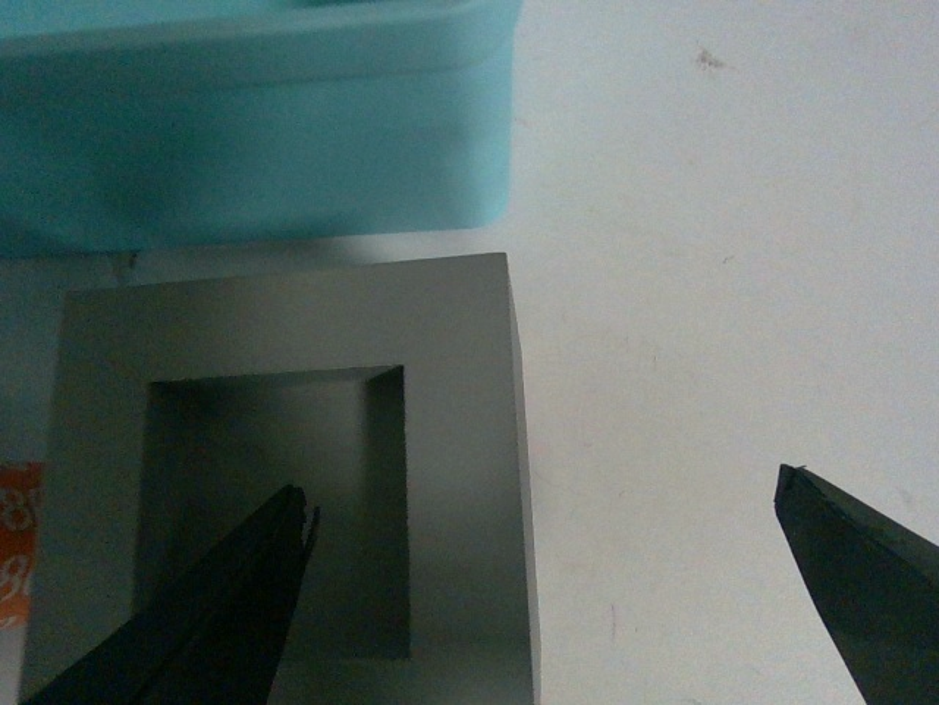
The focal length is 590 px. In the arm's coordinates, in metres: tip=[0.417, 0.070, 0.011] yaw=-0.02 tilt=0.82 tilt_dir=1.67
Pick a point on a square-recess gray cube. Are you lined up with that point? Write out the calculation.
Square-recess gray cube: pixel (363, 385)
Spot straight below the gripper: (516, 491)
Offset right in the image ≈ -0.031 m
Offset up in the image ≈ 0.020 m
Image right, in the arm's axes = (cos(yaw), sin(yaw)) = (cos(-0.02), sin(-0.02)) = (1.000, -0.020)
Image up, in the arm's axes = (-sin(yaw), cos(yaw)) = (0.020, 1.000)
Move = offset right · image right + offset up · image up = -0.031 · (1.000, -0.020) + 0.020 · (0.020, 1.000) = (-0.031, 0.021) m
Goal = tip + move = (0.417, 0.070) + (-0.031, 0.021) = (0.386, 0.091) m
Length of the move = √((-0.031)² + 0.021²) = 0.037 m
Lined up (within 0.02 m)? 0.037 ≥ 0.02, so no
